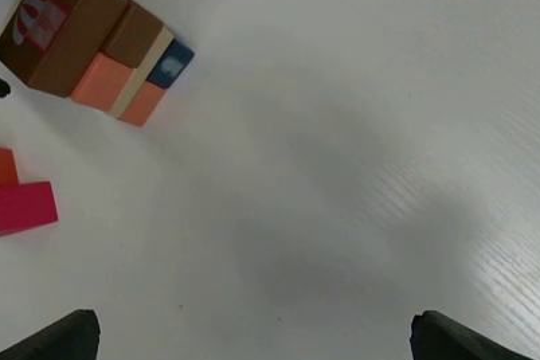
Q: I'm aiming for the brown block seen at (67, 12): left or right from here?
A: Measured against the claw, the brown block seen at (67, 12) lies left.
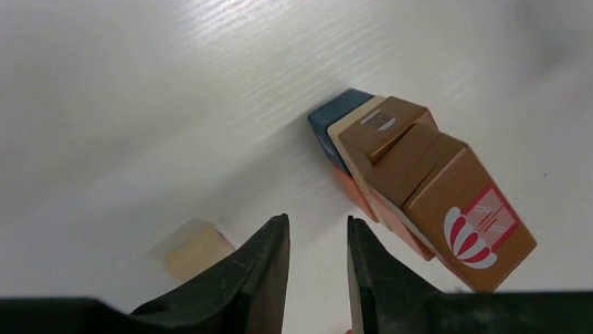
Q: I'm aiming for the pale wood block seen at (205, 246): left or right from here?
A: Measured against the claw, the pale wood block seen at (205, 246) lies left.
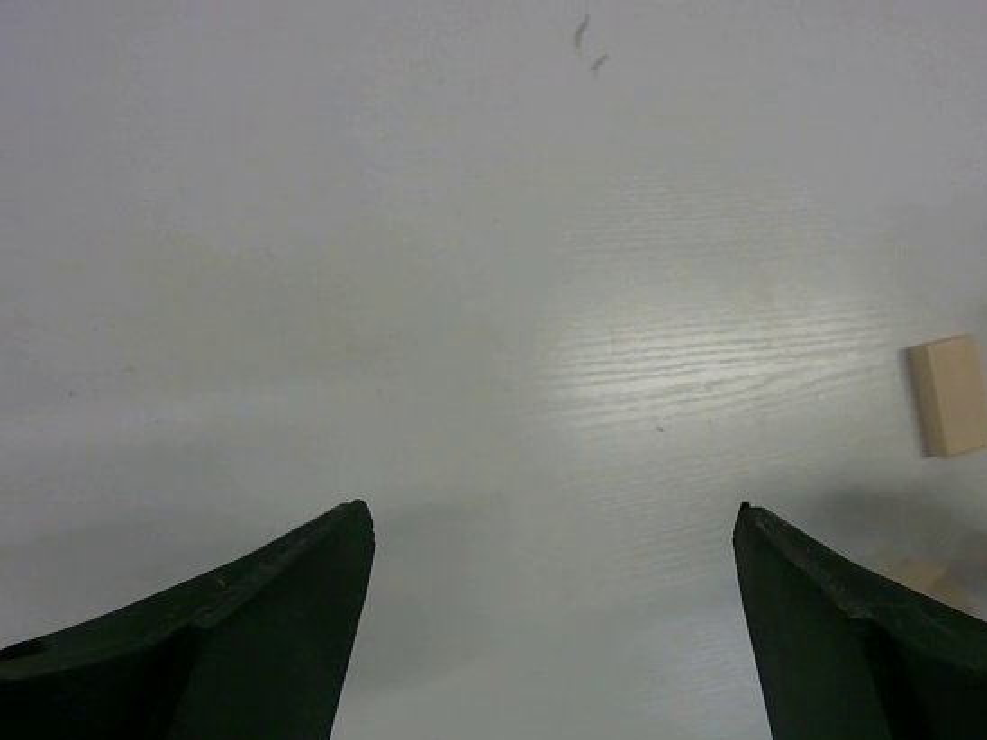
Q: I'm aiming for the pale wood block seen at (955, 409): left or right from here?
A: Measured against the claw, the pale wood block seen at (955, 409) lies right.
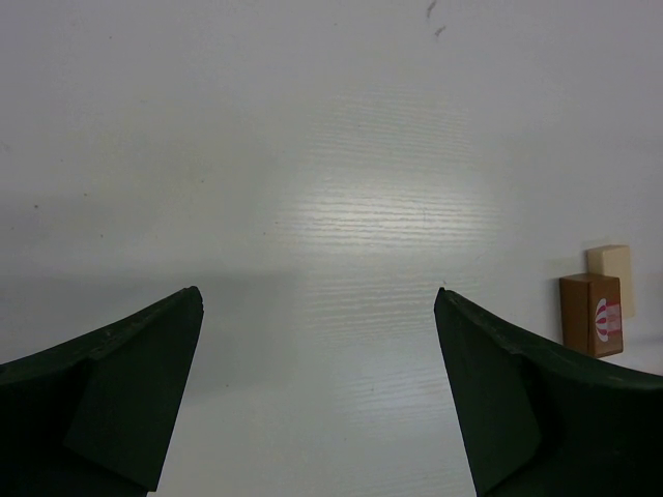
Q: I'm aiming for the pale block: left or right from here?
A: Measured against the claw, the pale block lies right.
